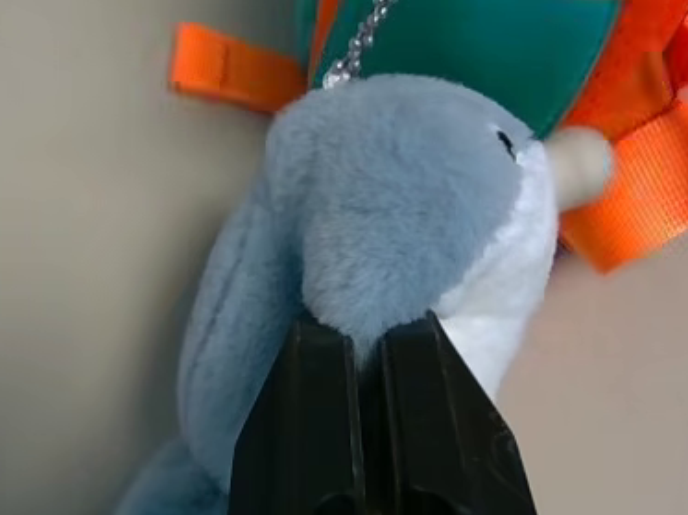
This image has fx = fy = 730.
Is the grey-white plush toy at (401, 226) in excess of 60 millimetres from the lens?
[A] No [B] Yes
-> B
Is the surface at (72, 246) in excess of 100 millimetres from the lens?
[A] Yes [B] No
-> A
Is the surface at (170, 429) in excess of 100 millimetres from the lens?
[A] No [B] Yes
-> B
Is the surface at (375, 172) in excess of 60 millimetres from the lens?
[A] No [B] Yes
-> B
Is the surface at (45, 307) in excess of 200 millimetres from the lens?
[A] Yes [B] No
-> B
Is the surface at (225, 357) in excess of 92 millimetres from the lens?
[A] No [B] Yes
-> B
